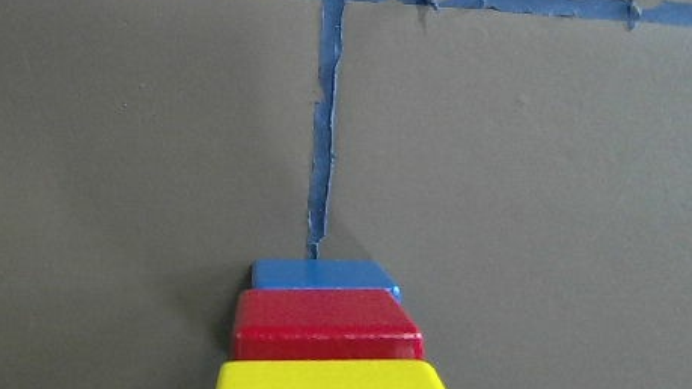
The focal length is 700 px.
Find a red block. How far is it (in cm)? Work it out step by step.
Location: (291, 321)
Edge pixels: (234, 324), (415, 324)
Size in the image = 415 − 234 = 181 px
Actual size ≈ 5.0 cm
Distance from the camera = focal length × actual size / size in the image = 700 × 5.0 / 181 = 19.3 cm
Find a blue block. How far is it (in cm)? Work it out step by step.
Location: (272, 272)
Edge pixels: (252, 269), (395, 281)
Size in the image = √((395 − 252)² + (281 − 269)²) = 144 px
Actual size ≈ 5.3 cm
Distance from the camera = focal length × actual size / size in the image = 700 × 5.3 / 144 = 25.8 cm
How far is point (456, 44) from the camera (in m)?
0.289
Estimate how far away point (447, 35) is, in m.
0.289
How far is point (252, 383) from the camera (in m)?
0.153
